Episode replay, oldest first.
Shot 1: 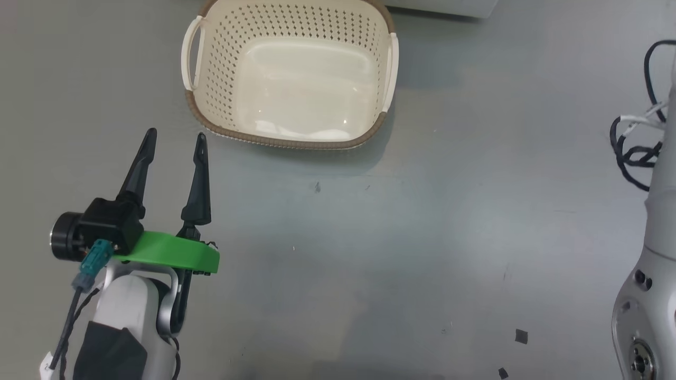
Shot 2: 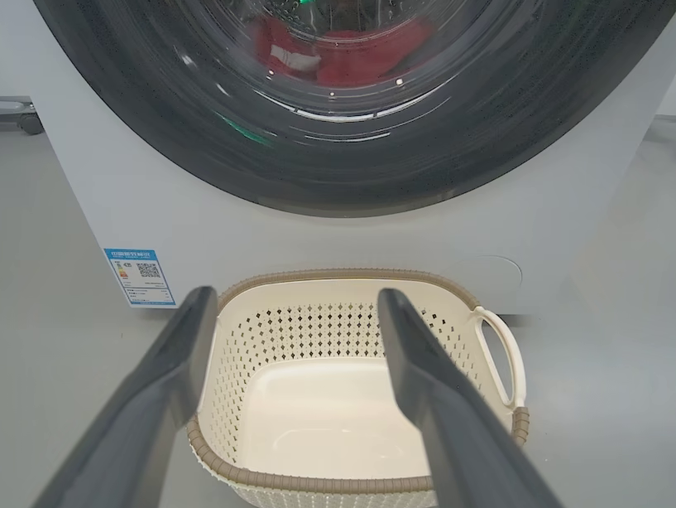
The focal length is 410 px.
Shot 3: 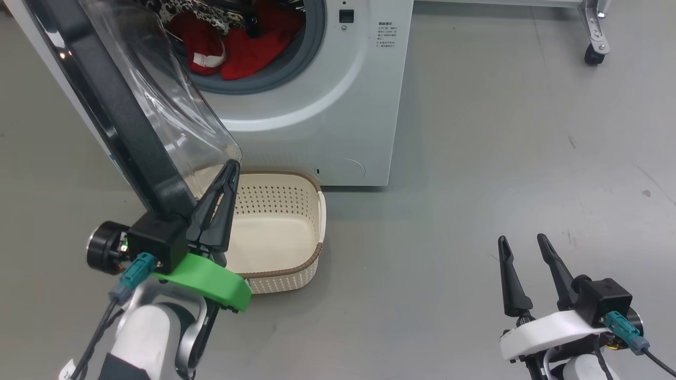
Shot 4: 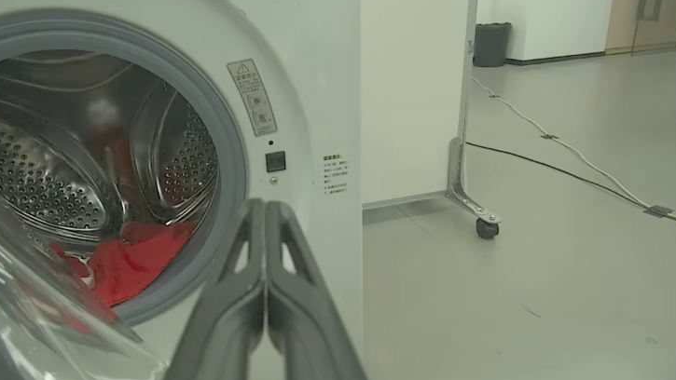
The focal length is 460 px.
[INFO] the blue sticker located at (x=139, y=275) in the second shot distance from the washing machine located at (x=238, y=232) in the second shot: 16.3 centimeters.
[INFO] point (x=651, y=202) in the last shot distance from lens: 137.7 centimeters.
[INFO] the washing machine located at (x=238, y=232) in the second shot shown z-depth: 45.8 centimeters.
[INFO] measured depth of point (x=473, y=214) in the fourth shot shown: 123.4 centimeters.
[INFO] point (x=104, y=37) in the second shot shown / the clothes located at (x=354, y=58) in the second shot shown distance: 21.3 centimeters.
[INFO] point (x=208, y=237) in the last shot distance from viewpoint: 47.7 centimeters.
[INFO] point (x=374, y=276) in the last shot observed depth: 104.0 centimeters.
